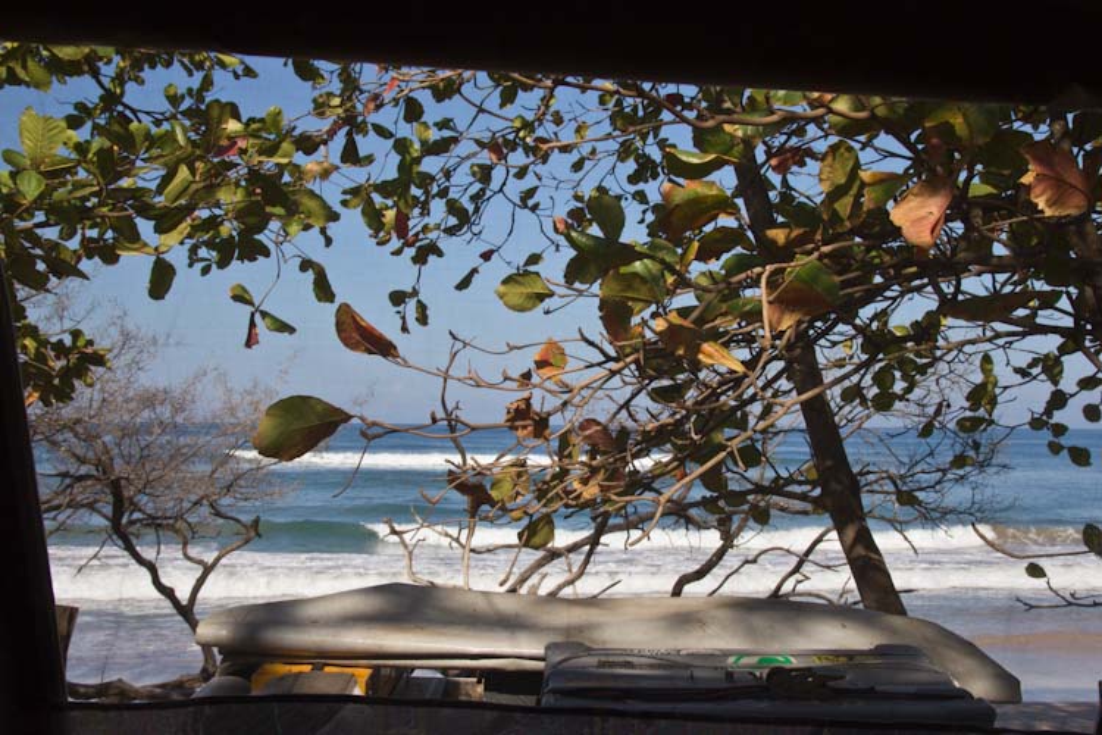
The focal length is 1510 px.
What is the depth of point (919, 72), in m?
2.230
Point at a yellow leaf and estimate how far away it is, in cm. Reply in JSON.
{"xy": [1055, 180], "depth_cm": 291.4}
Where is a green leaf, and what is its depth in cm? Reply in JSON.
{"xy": [296, 427], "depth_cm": 318.2}
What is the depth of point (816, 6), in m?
2.187
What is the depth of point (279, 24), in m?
2.170
